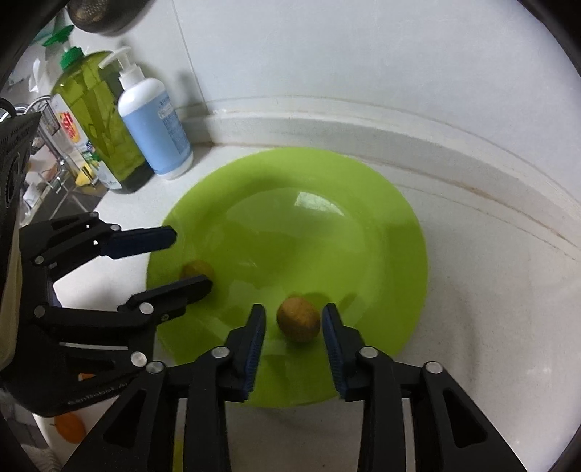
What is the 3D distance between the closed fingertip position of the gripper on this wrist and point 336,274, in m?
0.045

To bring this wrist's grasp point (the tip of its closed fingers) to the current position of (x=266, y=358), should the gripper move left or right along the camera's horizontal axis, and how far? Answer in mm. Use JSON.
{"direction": "left", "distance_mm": 18}

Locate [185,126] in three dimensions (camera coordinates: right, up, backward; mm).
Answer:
(-158, 180, -261)

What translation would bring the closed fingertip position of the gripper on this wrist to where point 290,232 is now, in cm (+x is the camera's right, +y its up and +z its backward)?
(-0.4, 5.0, -5.2)

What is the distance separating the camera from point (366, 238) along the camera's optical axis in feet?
0.548

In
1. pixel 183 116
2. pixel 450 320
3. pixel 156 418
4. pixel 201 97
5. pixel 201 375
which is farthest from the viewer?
pixel 183 116

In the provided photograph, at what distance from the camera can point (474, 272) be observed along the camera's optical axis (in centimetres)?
14.9

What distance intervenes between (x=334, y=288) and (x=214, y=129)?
0.255 meters

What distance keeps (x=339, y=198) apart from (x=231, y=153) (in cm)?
16.0

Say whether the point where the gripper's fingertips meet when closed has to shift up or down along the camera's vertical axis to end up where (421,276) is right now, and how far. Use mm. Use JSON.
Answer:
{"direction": "up", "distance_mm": 19}

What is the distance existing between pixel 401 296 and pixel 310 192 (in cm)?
11.9

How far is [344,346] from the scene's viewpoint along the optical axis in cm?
8.1

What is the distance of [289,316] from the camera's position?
125 millimetres

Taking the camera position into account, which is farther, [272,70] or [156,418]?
[272,70]

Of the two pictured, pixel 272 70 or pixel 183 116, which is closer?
pixel 272 70

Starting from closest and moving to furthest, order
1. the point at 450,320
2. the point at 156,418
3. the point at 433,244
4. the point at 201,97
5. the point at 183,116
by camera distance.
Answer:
the point at 156,418 → the point at 450,320 → the point at 433,244 → the point at 201,97 → the point at 183,116

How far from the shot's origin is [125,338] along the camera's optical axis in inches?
2.97

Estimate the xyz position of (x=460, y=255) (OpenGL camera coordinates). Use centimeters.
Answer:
(14.7, -0.5, -15.8)

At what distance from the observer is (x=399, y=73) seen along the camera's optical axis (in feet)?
0.457

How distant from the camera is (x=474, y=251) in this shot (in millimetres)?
158

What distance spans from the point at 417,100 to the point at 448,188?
101 millimetres

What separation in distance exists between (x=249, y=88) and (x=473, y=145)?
254 millimetres

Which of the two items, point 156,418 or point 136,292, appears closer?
point 156,418

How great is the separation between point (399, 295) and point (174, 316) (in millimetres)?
137

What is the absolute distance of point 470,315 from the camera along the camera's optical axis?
13.1 centimetres

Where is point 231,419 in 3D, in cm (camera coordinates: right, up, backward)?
(-4.3, -11.6, -11.6)

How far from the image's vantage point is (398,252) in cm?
14.9
